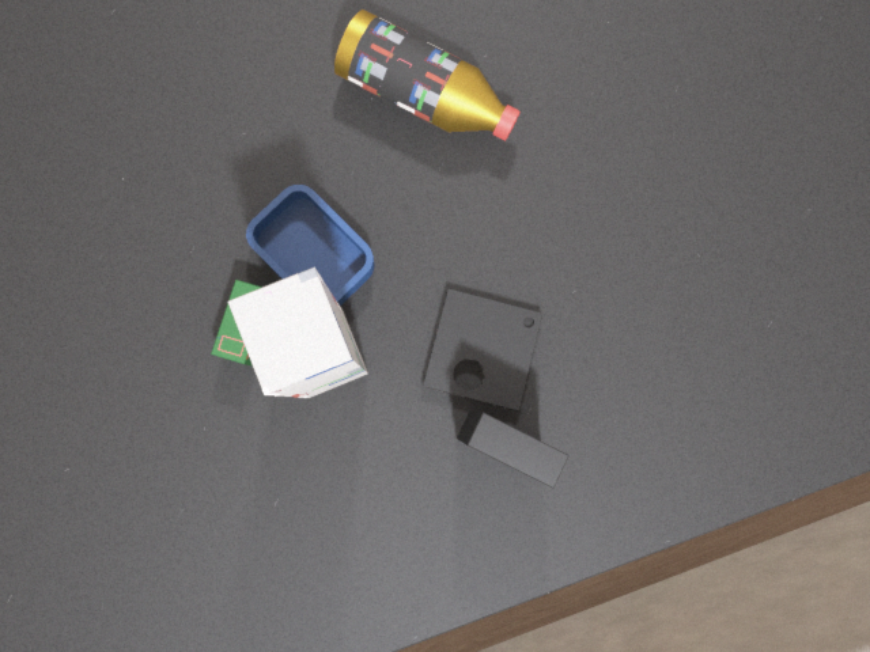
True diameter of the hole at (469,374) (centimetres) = 3.0
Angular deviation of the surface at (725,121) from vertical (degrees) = 90
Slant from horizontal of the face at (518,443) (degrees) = 0
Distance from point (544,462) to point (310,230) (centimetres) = 31.3
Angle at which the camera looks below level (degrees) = 84
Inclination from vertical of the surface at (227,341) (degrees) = 90
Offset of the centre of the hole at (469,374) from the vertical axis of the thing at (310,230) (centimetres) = 18.7
